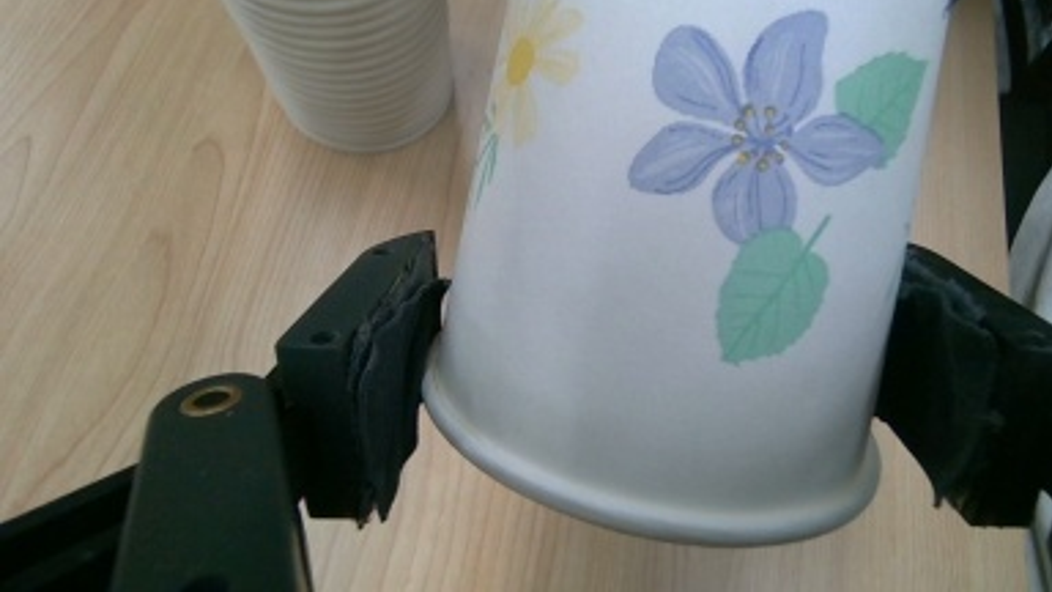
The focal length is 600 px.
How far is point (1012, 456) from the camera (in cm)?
7.4
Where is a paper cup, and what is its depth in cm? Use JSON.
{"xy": [658, 352], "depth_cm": 6.8}
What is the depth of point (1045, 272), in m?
0.276
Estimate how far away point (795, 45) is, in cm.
6.3
